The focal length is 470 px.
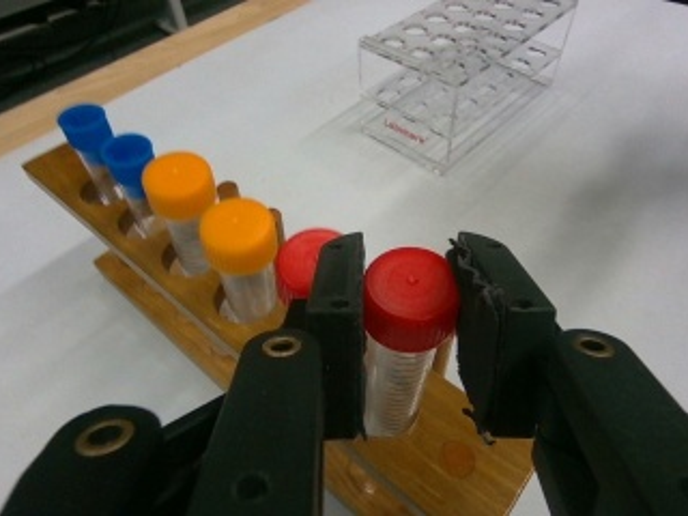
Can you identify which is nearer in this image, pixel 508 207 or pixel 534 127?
pixel 508 207

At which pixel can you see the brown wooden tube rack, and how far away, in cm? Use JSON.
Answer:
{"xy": [416, 474], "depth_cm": 12.4}

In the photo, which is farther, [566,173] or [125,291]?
[566,173]

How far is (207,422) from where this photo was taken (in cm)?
7.0

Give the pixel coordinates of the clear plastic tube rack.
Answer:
(463, 74)

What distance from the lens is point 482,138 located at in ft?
1.143

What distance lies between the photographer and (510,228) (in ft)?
0.956

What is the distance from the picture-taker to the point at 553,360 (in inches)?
2.70

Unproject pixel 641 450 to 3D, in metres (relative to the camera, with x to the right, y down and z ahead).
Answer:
(0.033, 0.021, 0.049)

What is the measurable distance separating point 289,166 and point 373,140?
67 mm

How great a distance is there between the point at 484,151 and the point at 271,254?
253 millimetres

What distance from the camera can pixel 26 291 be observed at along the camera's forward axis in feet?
0.922

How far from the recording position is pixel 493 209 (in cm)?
30.3

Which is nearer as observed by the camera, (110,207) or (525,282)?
(525,282)

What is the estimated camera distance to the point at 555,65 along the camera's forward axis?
371 millimetres

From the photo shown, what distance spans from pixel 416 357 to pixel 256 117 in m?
0.330

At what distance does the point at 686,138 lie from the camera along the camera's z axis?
338 millimetres

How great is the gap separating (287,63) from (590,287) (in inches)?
12.74

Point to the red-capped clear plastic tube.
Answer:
(405, 340)

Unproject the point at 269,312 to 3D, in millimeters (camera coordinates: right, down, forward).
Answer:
(-25, 18, 158)
